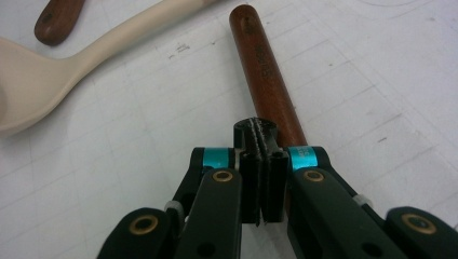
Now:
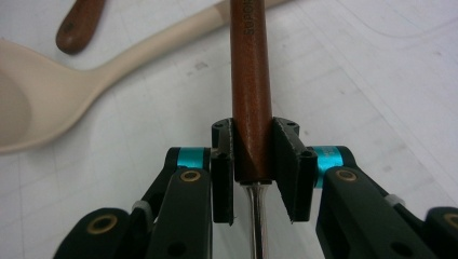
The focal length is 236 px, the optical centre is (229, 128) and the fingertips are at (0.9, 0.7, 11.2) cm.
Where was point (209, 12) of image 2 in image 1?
out of view
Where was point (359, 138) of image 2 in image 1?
[350, 110]
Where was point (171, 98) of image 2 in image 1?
[151, 82]
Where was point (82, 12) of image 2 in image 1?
[61, 2]
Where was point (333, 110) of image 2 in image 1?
[321, 83]
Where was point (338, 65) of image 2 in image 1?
[325, 37]
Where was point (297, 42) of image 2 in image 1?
[281, 18]
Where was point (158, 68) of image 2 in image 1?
[138, 53]
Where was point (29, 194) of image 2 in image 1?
[3, 187]
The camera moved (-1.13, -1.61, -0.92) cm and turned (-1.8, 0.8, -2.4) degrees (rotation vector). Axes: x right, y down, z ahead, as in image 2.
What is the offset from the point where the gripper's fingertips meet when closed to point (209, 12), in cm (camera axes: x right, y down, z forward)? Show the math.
Match in image 1: out of view, so can't triangulate
Estimated depth ≈ 15.7 cm
Right of the camera = (x − centre x) × depth / focal length = (209 − 229) × 15.7 / 236 = -1.3 cm
Down from the camera = (y − centre y) × depth / focal length = (12 − 128) × 15.7 / 236 = -7.7 cm
From the fingertips = (right, down, depth) − fingertips = (-1.3, -7.7, 15.7) − (0.9, 0.7, 11.2) = (-2.2, -8.4, 4.5) cm
Between the fingers? no
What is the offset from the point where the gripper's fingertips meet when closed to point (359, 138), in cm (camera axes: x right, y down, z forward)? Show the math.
Match in image 1: (350, 110)
Lens distortion: small
Corrected for the turn = (350, 110) rotated by (1.8, -0.8, 2.4) degrees = (347, 108)
Parallax in y = 108 − 138 = -30 px
Pixels from centre = 108 − 128 = -20 px
Depth = (focal length × move down − pixels from centre × move ahead) / parallax = (236 × (-1.61) − (-20) × (-0.92)) / (-30) = (-379.96 − 18.4) / (-30) = -398.36 / (-30) = 13.3 cm
Right of the camera = (x − centre x) × depth / focal length = (359 − 229) × 13.3 / 236 = 7.3 cm
Down from the camera = (y − centre y) × depth / focal length = (138 − 128) × 13.3 / 236 = 0.6 cm
From the fingertips = (right, down, depth) − fingertips = (7.3, 0.6, 13.3) − (0.9, 0.7, 11.2) = (6.4, -0.1, 2.1) cm
Between the fingers? no
